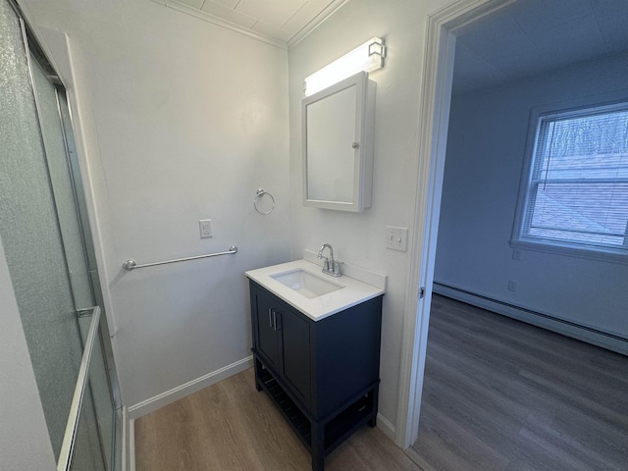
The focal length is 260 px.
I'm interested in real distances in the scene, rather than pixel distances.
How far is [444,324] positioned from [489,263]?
92cm

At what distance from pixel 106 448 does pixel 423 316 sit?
5.02ft

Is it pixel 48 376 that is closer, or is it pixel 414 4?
pixel 48 376

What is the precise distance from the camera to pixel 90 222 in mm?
1328

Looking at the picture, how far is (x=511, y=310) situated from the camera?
111 inches

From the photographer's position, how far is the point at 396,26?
4.00ft

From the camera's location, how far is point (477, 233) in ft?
10.0

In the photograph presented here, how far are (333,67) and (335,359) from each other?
160cm

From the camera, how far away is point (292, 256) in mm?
2164

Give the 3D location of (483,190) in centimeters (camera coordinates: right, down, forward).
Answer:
(194, -51, 296)

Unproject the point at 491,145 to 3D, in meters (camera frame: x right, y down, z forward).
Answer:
(1.95, -0.99, 2.86)

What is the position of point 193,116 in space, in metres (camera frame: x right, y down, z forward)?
(-0.73, -0.73, 1.58)

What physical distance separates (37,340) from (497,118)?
3.70 m

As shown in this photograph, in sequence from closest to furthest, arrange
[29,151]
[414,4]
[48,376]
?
[48,376] → [29,151] → [414,4]

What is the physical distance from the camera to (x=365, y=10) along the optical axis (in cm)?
134

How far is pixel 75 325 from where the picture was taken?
0.92 meters

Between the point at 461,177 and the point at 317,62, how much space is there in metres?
2.34

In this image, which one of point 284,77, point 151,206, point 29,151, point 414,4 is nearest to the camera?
point 29,151

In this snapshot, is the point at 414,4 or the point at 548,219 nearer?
the point at 414,4

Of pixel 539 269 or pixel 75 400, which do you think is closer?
pixel 75 400

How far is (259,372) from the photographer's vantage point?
6.05 feet

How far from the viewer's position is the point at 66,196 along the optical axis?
3.59 ft

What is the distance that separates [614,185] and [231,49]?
10.7ft
